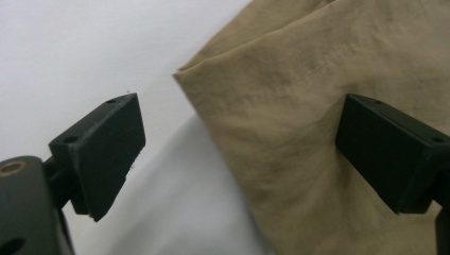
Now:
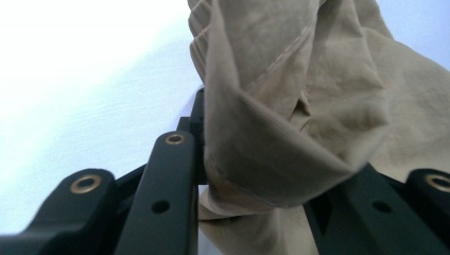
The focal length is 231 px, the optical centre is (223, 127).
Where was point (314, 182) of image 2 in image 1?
on the gripper
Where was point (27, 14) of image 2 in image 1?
out of view
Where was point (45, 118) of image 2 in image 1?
[142, 78]
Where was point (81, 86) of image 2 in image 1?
[178, 49]
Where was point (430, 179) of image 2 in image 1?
on the gripper
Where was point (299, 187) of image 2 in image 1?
on the gripper
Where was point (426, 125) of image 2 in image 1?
out of view
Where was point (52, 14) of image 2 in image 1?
out of view
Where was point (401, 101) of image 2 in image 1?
out of view
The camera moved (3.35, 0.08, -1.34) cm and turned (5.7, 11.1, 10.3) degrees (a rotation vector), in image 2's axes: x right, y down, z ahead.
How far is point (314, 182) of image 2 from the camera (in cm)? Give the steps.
In image 1: it moves with the camera, so can't triangulate
Depth ≈ 6.2 cm
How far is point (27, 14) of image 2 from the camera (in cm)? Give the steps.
In image 1: out of view, so can't triangulate
Depth ≈ 18.3 cm
